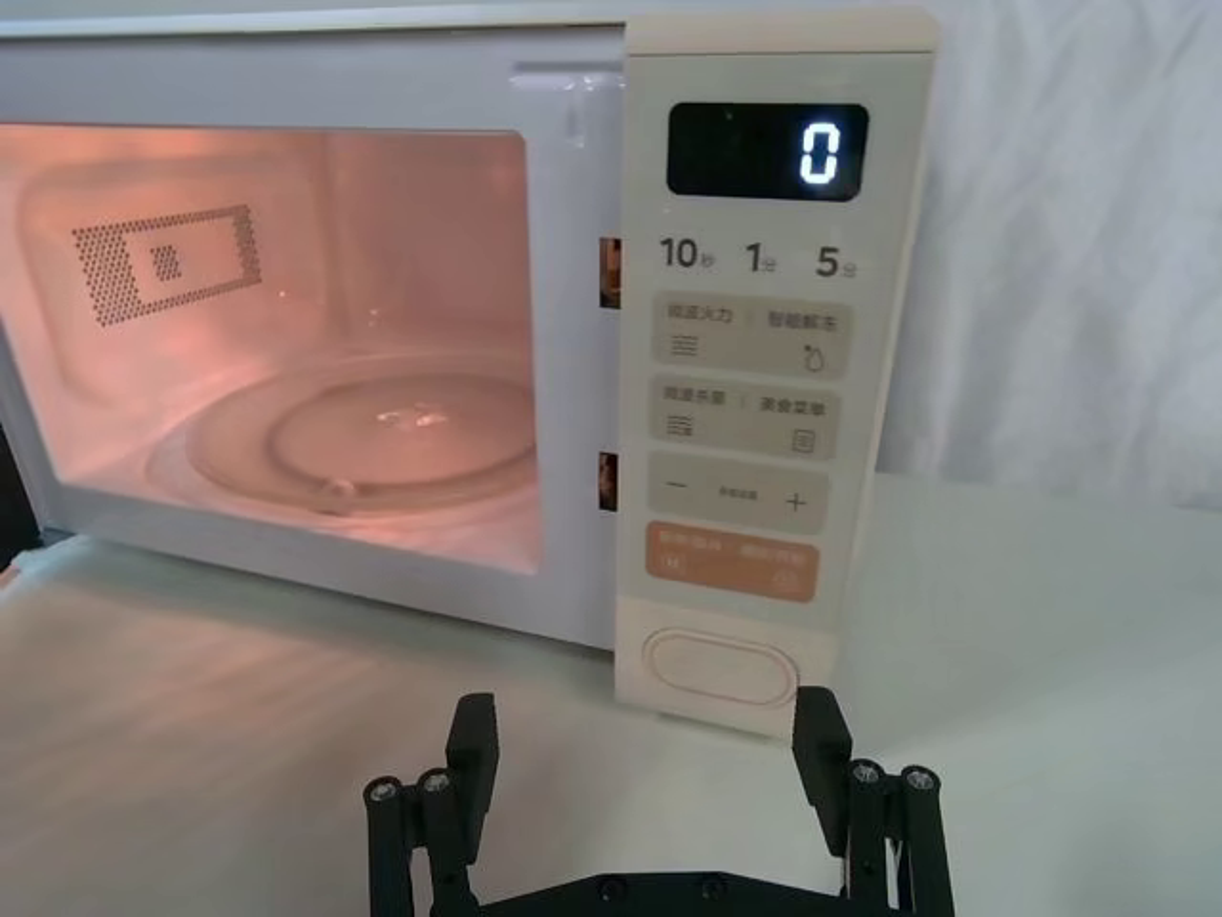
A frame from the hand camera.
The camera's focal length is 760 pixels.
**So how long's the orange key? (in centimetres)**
5.7

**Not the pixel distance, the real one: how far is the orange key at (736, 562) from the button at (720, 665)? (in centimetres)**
4.6

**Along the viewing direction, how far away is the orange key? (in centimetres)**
25.5

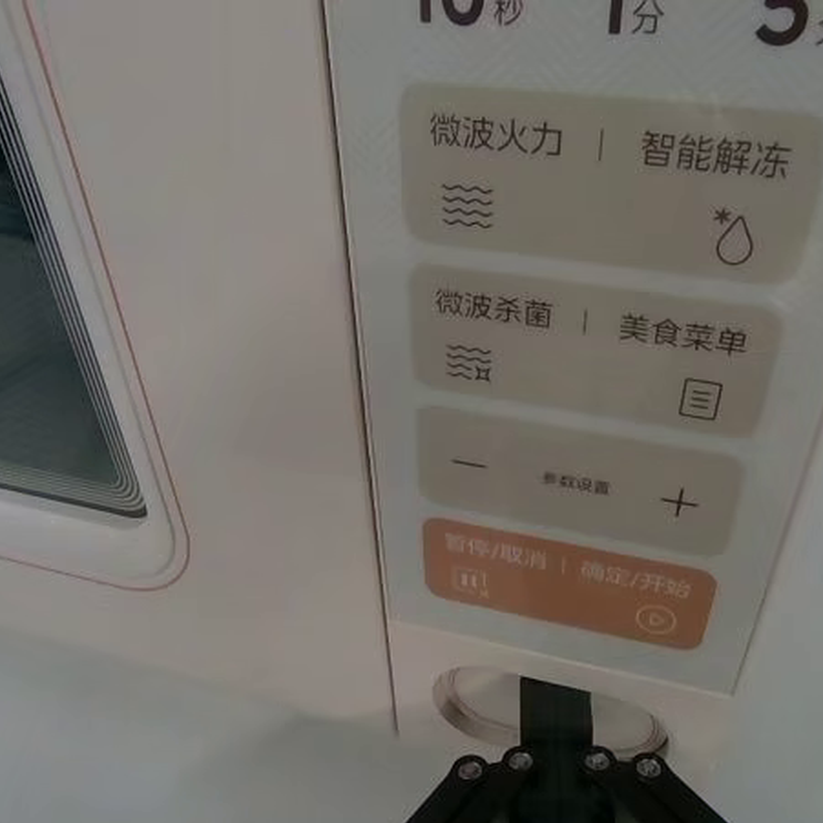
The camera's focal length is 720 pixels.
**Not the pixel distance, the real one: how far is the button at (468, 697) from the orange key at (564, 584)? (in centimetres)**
5.2

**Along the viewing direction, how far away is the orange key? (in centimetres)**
14.5

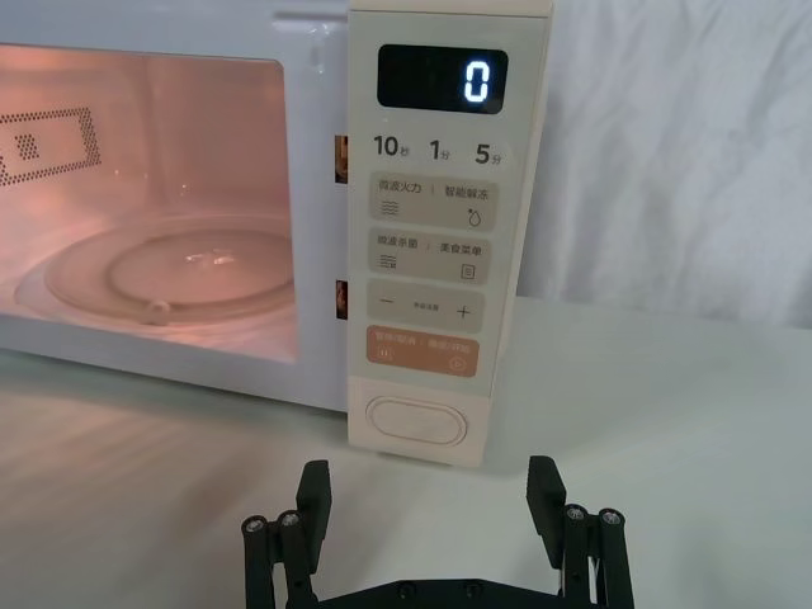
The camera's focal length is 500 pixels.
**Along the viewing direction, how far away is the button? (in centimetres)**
28.1

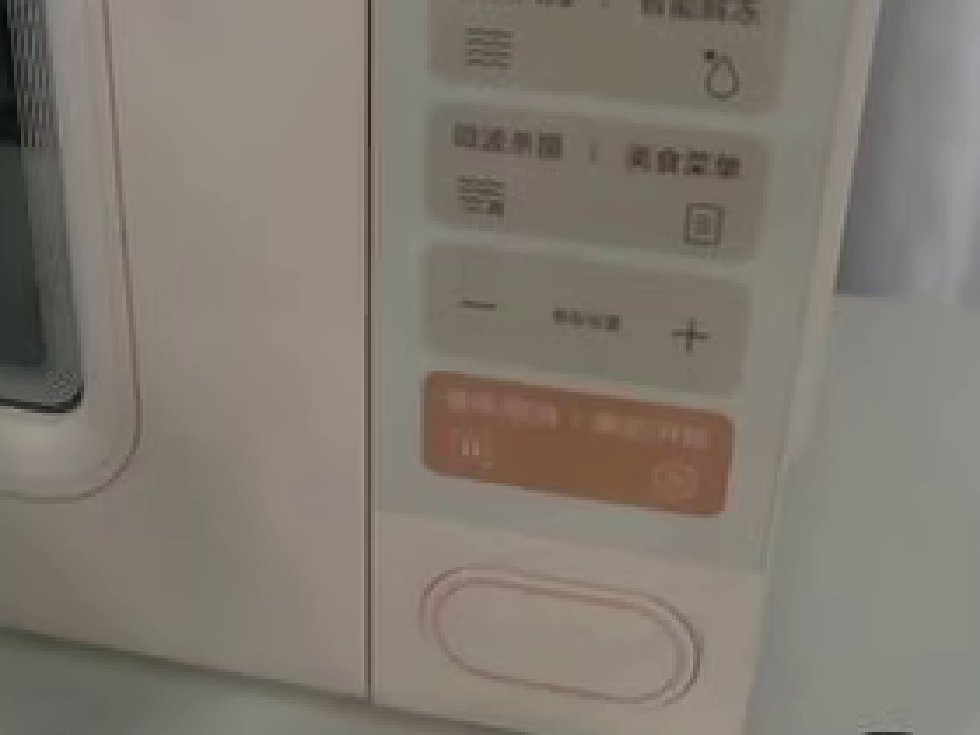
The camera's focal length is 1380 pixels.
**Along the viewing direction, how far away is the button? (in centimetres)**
28.1

